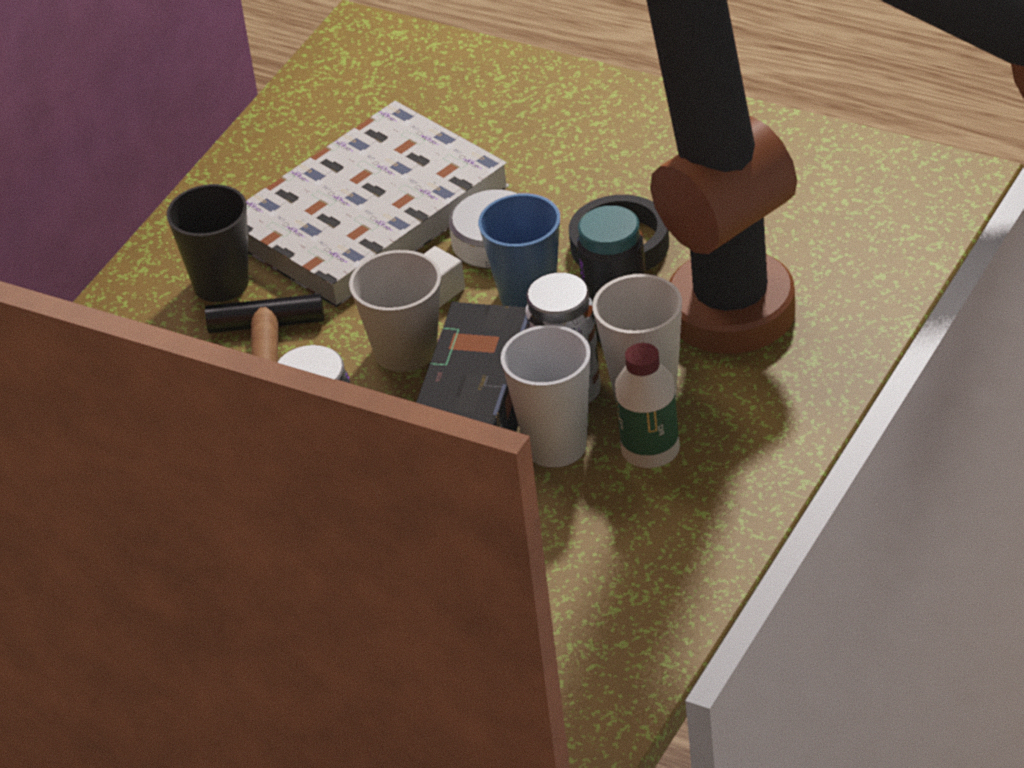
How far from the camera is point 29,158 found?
11.447 feet

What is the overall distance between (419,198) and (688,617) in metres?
0.609

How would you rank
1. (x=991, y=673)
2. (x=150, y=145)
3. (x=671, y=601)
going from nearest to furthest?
(x=671, y=601), (x=991, y=673), (x=150, y=145)

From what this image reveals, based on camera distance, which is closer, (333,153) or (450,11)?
(333,153)

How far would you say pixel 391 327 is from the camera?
10.474 feet

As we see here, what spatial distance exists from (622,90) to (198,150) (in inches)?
20.61

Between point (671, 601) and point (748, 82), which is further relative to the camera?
point (748, 82)

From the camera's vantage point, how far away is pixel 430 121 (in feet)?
11.390

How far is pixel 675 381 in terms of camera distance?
315.6 centimetres

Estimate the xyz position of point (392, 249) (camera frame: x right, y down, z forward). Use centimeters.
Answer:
(-11.5, -12.9, 334.4)

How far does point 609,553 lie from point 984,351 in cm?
37.0

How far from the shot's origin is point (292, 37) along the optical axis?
507.2cm

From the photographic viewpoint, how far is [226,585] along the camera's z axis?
271.3 centimetres

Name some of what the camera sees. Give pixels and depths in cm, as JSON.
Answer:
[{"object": "cup", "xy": [639, 320], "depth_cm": 316.5}]

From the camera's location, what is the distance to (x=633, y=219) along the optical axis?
10.416 feet

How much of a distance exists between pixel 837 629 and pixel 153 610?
55.1 cm

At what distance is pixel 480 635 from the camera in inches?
102.19

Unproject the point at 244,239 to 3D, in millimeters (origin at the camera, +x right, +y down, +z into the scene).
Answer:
(-255, -138, 3307)
